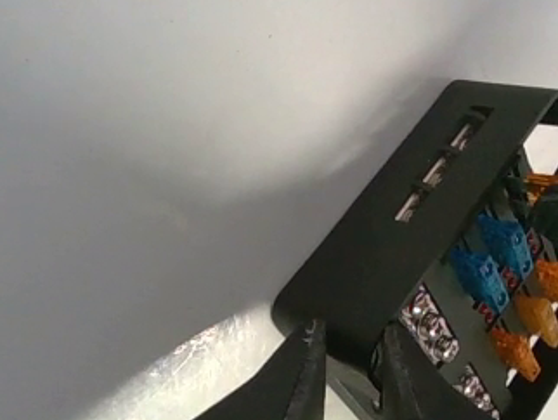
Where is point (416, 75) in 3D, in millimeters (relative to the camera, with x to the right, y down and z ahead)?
(36, -35, 174)

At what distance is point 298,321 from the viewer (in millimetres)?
152

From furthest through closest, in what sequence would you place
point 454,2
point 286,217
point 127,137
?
point 454,2 > point 286,217 > point 127,137

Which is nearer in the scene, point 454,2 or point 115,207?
point 115,207

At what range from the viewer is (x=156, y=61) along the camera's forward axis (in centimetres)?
13.0

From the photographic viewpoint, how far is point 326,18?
15.2 centimetres

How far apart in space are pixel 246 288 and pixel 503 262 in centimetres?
6.6

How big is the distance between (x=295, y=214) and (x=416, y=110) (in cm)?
4.6

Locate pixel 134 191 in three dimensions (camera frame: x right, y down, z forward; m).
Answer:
(-0.027, -0.003, 0.132)

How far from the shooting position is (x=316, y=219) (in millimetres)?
163

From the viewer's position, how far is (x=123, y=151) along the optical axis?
0.424ft

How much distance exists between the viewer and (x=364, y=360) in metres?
0.14

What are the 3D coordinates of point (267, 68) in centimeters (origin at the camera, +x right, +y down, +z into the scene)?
(-0.2, -2.9, 14.5)

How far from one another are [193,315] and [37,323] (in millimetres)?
33

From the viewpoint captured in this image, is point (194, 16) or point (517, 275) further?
point (517, 275)

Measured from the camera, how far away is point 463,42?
0.18 m

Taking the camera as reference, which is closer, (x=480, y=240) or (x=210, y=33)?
(x=210, y=33)

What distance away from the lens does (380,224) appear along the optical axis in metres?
0.16

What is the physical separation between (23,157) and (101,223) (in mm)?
18

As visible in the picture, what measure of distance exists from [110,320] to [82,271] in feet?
0.04

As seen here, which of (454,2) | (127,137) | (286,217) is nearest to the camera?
(127,137)

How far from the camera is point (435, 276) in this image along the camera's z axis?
15.7cm

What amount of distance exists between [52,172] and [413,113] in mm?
94
